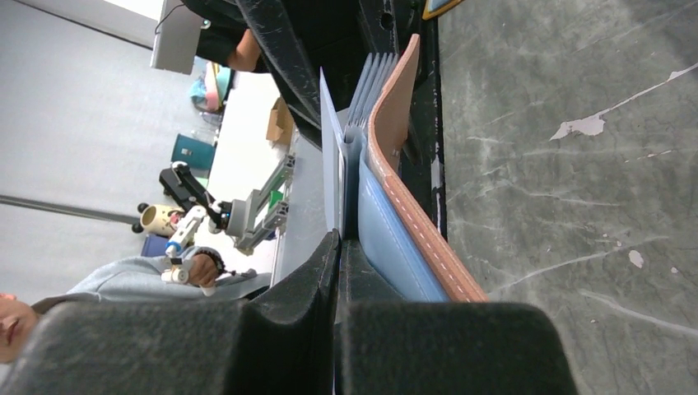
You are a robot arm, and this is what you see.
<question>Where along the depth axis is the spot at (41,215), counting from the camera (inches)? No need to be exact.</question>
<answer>89 inches</answer>
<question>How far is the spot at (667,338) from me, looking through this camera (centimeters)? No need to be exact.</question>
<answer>15 centimeters</answer>
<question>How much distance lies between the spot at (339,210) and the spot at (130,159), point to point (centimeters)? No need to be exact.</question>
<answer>291 centimeters</answer>
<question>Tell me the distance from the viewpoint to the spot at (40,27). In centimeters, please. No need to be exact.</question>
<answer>249 centimeters</answer>
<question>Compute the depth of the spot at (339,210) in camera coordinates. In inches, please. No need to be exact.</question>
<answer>5 inches</answer>
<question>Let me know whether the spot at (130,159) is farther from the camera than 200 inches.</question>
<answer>No</answer>
